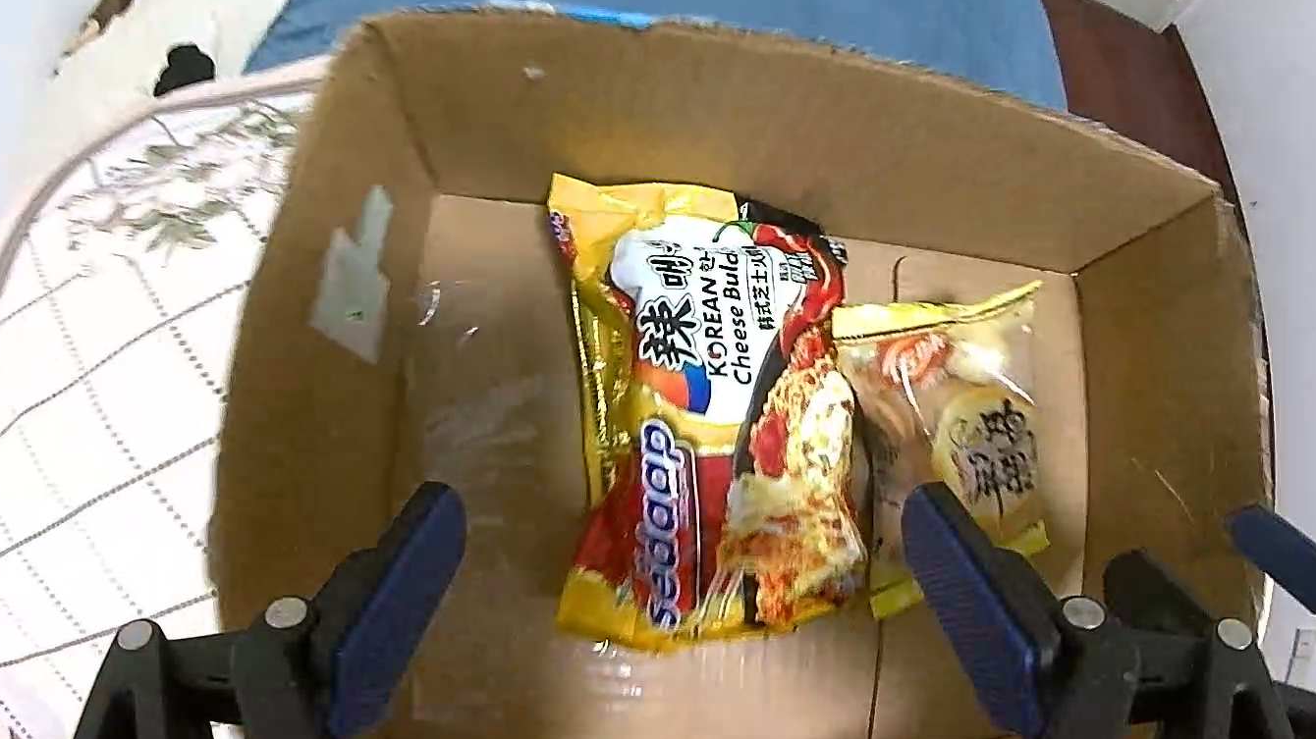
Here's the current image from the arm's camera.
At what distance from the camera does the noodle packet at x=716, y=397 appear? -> 19.2 cm
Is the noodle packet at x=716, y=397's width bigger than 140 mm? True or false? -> false
